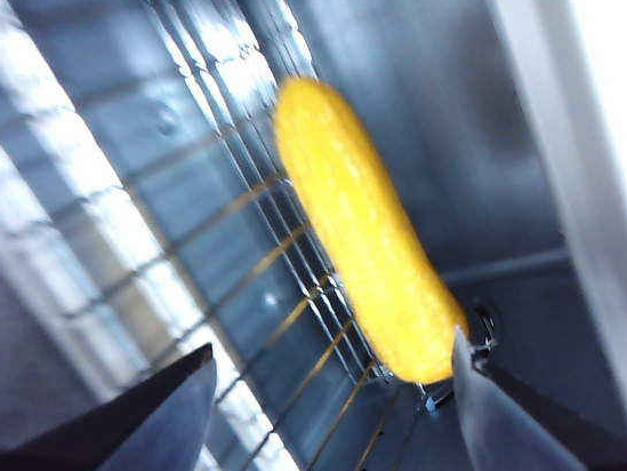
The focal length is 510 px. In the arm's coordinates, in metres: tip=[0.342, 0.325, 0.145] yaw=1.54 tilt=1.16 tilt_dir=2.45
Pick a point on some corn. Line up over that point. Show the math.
Corn: at (364, 247)
Spot straight below the gripper: (58, 403)
Gap right in the picture: about 0.045 m
Gap up in the picture: about 0.055 m
Picture right, in the arm's axes = (cos(yaw), sin(yaw)) = (cos(1.54), sin(1.54)) = (0.031, 1.000)
Picture up, in the arm's axes = (-sin(yaw), cos(yaw)) = (-1.000, 0.031)
Move = gap right * picture right + gap up * picture up = 0.045 * (0.031, 1.000) + 0.055 * (-1.000, 0.031) = (-0.054, 0.047) m
New position = tip + move = (0.342, 0.325) + (-0.054, 0.047) = (0.288, 0.372) m
Length of the move = sqrt((-0.054)^2 + 0.047^2) = 0.072 m
Lined up already (within 0.02 m)? 0.072 >= 0.02, so no
